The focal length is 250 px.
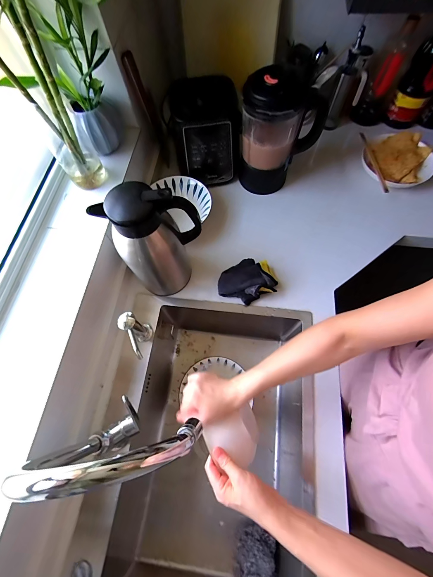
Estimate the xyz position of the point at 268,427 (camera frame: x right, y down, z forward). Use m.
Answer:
(0.150, 0.399, 0.731)

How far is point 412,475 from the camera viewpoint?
0.358 meters

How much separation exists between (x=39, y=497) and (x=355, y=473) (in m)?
0.536

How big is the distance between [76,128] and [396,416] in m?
0.834

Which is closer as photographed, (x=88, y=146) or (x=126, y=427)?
(x=126, y=427)

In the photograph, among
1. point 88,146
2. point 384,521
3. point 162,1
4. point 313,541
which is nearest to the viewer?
point 313,541

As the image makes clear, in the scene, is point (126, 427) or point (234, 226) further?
point (234, 226)

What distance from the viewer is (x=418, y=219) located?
720 millimetres

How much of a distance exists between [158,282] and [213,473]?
39.0cm

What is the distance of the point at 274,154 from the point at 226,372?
1.968 ft

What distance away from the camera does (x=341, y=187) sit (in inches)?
29.09

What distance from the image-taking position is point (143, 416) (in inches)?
26.61

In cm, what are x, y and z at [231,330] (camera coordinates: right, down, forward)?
(4.7, 12.8, 77.6)

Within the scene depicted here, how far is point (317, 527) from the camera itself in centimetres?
36.1

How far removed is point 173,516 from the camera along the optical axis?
72.3 cm

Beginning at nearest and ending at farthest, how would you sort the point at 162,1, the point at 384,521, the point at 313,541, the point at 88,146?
the point at 313,541 < the point at 384,521 < the point at 88,146 < the point at 162,1

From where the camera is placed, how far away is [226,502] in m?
0.393

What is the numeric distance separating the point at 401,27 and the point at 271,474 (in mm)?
1194

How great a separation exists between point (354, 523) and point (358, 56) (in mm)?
1155

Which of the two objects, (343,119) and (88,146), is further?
(343,119)

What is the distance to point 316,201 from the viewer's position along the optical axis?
0.768 metres

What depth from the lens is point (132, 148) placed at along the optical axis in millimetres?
668

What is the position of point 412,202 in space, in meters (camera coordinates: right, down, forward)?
(0.555, -0.242, 0.720)
